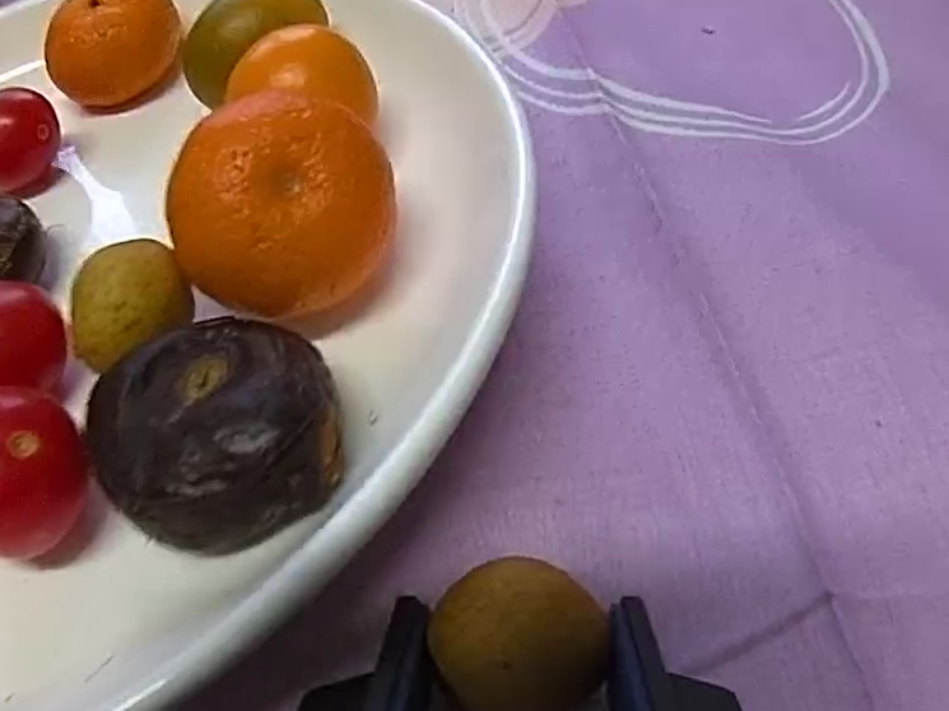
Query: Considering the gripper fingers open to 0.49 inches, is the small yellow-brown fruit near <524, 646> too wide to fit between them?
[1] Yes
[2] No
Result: [1]
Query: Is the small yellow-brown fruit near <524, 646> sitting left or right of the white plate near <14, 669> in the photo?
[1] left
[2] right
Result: [2]
